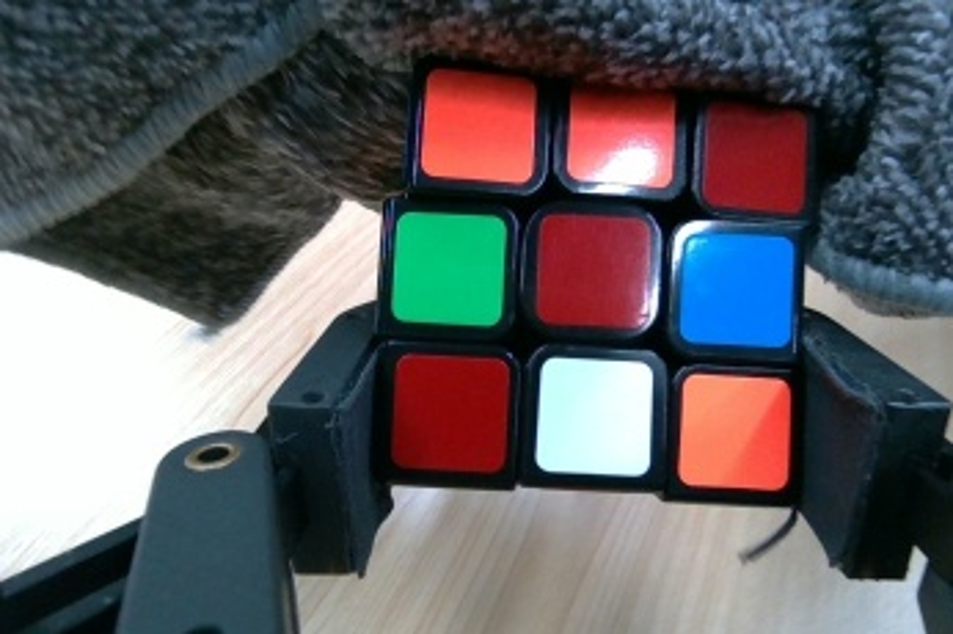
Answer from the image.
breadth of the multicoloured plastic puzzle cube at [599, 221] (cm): 6
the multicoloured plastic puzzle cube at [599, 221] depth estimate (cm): 9
